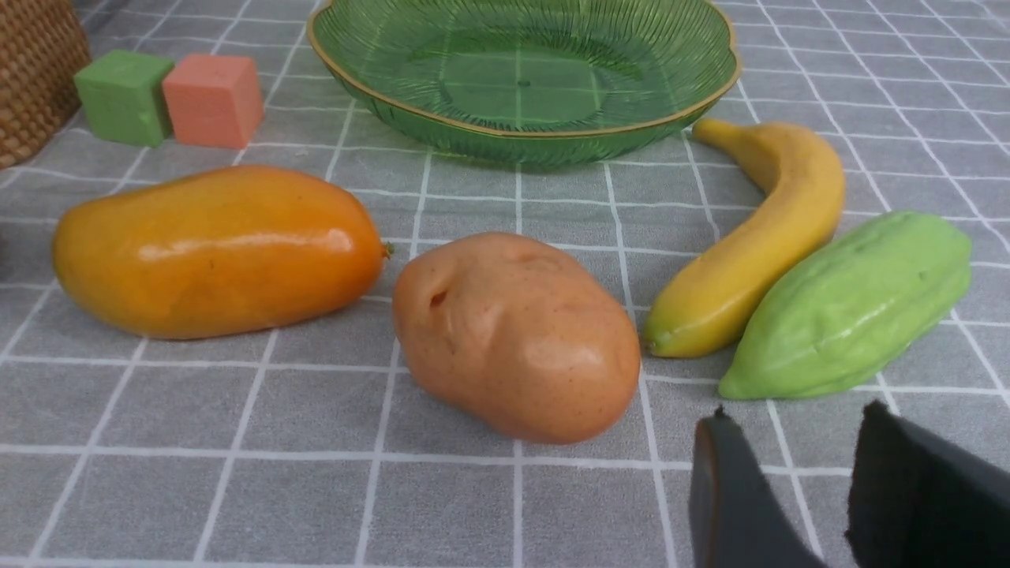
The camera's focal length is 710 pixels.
I'd like to know the width of the potato located at (517,334).
[A] 8.8 cm
[B] 6.1 cm
A
How much is the width of the green vegetable located at (874,289)?
[A] 20.0 cm
[B] 4.8 cm
[C] 9.9 cm
[D] 2.4 cm
B
